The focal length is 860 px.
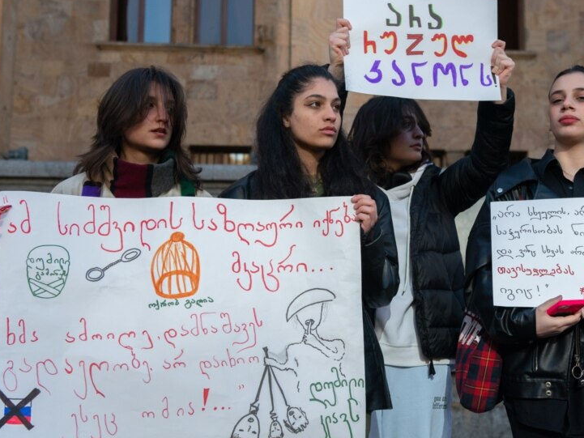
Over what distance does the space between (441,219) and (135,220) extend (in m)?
1.47

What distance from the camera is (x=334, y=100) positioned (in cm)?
361

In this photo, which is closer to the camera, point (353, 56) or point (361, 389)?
point (361, 389)

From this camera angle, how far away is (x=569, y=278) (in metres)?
3.36

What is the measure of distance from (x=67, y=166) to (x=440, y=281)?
7.14 meters

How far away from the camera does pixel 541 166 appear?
3.64 meters

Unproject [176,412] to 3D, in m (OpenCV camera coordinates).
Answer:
(-0.44, 0.74, 3.28)

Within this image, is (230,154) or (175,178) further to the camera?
(230,154)

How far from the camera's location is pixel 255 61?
15.4 meters

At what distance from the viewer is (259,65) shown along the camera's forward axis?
50.4 ft

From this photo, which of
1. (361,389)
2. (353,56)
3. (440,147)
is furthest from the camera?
(440,147)

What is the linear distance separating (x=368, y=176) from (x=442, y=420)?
1157 millimetres

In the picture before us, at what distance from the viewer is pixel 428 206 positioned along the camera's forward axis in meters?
4.08

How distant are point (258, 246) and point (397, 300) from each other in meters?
0.84

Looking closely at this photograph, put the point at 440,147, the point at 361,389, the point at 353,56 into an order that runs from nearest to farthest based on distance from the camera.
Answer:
the point at 361,389
the point at 353,56
the point at 440,147

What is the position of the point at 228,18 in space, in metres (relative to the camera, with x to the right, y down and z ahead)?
(-1.15, -3.68, 15.81)

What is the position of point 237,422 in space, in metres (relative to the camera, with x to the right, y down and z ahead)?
(-0.20, 0.77, 3.24)

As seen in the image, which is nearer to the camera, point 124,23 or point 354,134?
point 354,134

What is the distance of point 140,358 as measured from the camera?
3333 millimetres

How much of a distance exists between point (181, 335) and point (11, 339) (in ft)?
2.13

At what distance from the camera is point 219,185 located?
10250 millimetres

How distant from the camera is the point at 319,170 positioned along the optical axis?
366 cm

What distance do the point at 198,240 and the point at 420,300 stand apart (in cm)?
109
